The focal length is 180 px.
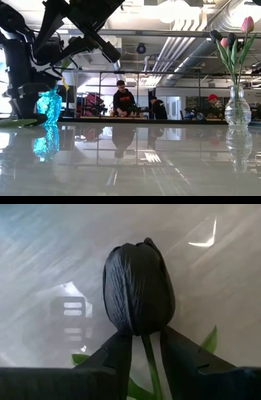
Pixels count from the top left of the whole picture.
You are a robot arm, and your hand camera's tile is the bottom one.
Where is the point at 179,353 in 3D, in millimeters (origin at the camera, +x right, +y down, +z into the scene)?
(20, 21, 72)

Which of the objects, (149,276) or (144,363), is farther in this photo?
(144,363)

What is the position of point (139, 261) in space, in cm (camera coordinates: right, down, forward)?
(0.4, -1.8, 7.9)

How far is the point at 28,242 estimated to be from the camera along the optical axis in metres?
0.103

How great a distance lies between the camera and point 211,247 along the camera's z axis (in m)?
0.104

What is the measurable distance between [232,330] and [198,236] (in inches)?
2.47

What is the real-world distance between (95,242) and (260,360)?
0.129m

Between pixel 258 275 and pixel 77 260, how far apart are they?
0.359 ft

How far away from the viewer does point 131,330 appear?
0.266 feet

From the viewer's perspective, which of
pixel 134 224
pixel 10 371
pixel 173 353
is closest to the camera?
pixel 10 371

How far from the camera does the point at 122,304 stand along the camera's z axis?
0.260 feet

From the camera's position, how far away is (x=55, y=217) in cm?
10.1

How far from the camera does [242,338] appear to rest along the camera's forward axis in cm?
11.2

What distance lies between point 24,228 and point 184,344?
10.7 centimetres

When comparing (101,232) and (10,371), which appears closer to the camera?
(10,371)

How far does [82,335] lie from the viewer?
11.1cm

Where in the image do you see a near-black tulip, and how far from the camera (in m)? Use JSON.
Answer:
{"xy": [139, 286], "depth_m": 0.078}

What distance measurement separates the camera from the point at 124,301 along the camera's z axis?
7.9cm
